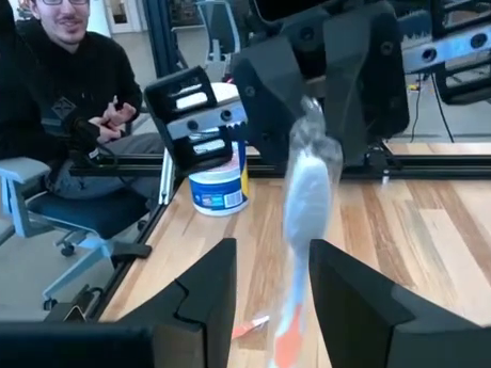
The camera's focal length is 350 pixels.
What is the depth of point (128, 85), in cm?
140.7
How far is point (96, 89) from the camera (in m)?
1.223
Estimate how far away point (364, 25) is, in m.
0.145
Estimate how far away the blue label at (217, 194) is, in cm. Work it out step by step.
Actual span ≈ 8.9 cm
Endpoints: (193, 195), (243, 193)
Apparent span = √((243 − 193)² + (195 − 193)²) = 50 px
Distance from the camera = focal length × actual span / apparent span = 350 × 8.9 / 50 = 62.3 cm
